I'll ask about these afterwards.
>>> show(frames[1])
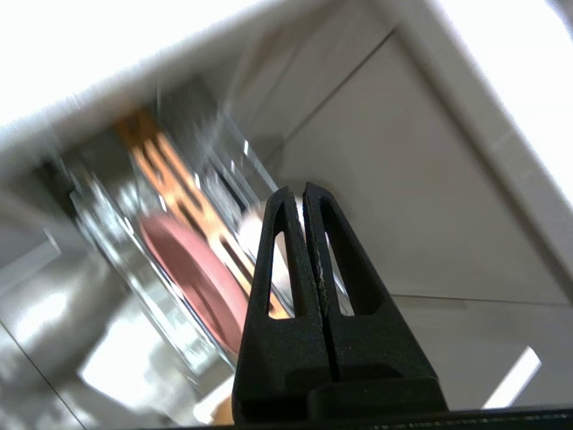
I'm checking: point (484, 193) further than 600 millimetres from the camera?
no

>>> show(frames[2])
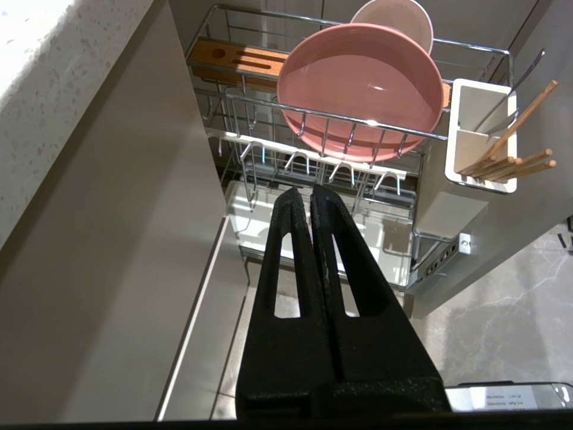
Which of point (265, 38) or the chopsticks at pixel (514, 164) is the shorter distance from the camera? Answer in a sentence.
The chopsticks at pixel (514, 164) sit closer.

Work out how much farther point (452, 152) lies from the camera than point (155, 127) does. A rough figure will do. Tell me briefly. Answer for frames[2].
Something like 138 millimetres.

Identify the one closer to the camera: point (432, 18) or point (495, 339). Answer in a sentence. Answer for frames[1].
It's point (432, 18).

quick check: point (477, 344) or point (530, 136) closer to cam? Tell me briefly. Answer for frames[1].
point (530, 136)

